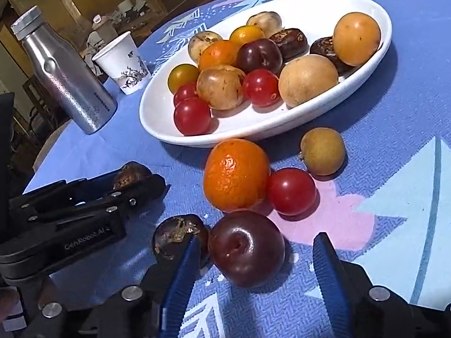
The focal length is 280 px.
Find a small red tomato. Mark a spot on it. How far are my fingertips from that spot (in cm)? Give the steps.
Where the fingertips would meet: at (259, 246), depth ≈ 12.9 cm
Small red tomato: at (292, 189), depth ≈ 15.1 cm
Ahead = object depth - fingertip depth = 15.1 - 12.9 = 2.2 cm
Right of the fingertips ≈ 1.8 cm
Down from the fingertips ≈ -2.5 cm
Total distance = √(ahead² + right² + down²) = √(2.2² + 1.8² + (-2.5)²) = 3.8 cm
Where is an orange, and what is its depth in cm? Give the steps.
Location: (236, 168)
Opposite edges: (204, 170), (267, 182)
Size in pixels = √((267 - 204)² + (182 - 170)²) = 64 px
Actual size ≈ 3.6 cm
Distance from the camera = focal length · actual size / size in pixels = 280 · 3.6 / 64 = 15.8 cm
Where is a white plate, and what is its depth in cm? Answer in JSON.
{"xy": [315, 13], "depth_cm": 28.8}
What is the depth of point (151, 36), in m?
0.58
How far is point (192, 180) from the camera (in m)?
0.22
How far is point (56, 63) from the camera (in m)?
0.29
